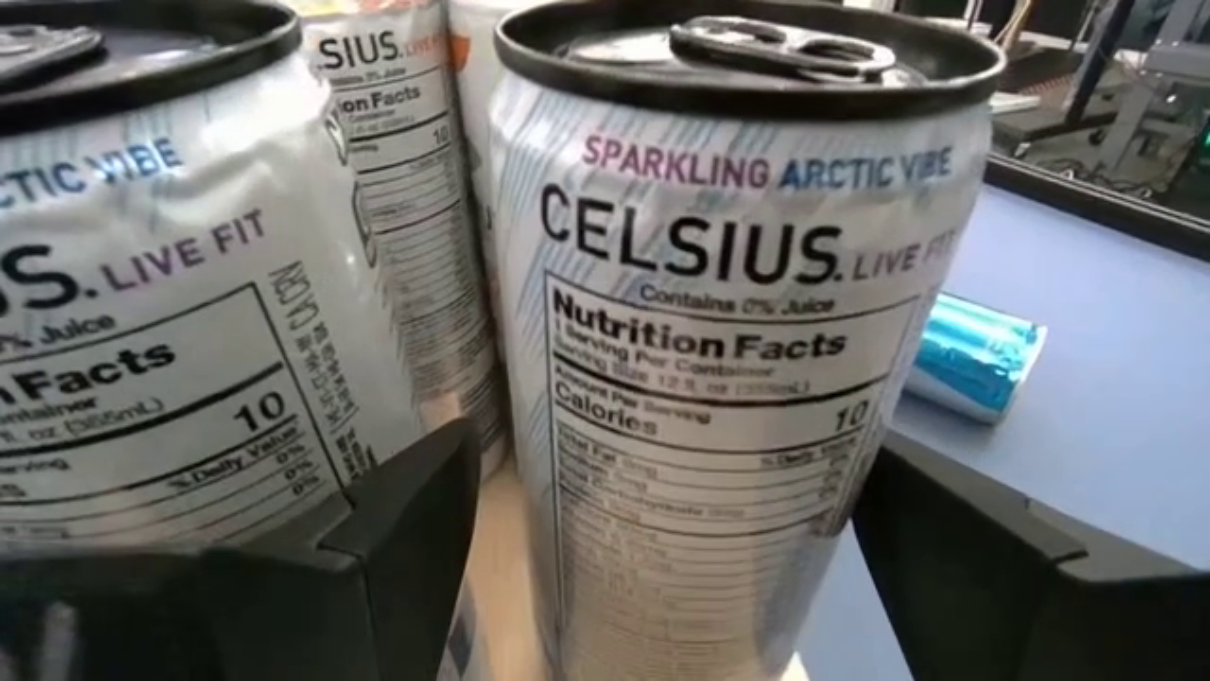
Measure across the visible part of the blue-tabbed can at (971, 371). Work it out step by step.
Actual size ≈ 4.9 cm
Opposite edges: (959, 410), (992, 311)
Size in pixels = √((992 − 959)² + (410 − 311)²) = 104 px
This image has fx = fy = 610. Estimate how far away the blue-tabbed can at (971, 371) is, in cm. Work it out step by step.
Depth = focal length × actual size / size in pixels = 610 × 4.9 / 104 = 28.7 cm
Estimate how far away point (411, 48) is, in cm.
12.8
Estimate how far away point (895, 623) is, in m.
0.089
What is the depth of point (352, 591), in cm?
6.1
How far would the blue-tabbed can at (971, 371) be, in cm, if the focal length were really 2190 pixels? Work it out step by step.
Depth = focal length × actual size / size in pixels = 2190 × 4.9 / 104 = 103.2 cm
